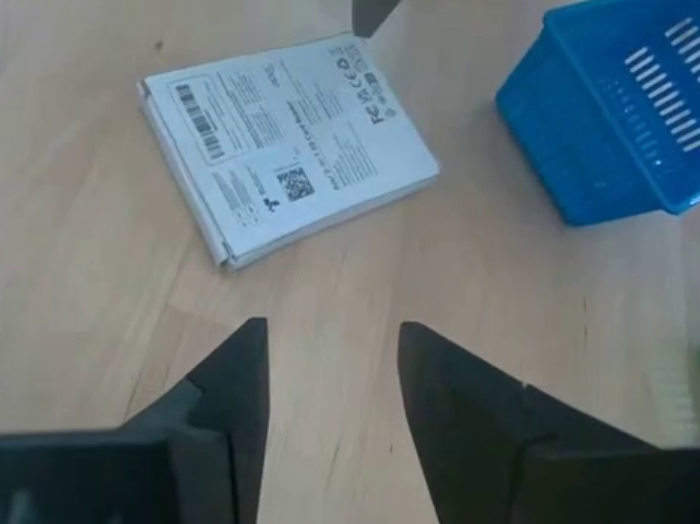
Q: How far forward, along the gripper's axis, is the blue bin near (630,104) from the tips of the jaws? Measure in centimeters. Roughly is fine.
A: 25 centimeters
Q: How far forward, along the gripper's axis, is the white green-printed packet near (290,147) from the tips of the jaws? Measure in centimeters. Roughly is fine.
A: 12 centimeters
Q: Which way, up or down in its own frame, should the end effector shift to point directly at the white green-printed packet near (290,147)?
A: up
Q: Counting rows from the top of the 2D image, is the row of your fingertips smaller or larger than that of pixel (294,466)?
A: smaller
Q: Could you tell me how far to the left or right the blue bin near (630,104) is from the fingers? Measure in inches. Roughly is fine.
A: right 9 inches
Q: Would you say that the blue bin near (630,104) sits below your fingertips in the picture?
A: no
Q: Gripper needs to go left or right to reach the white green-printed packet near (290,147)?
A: left
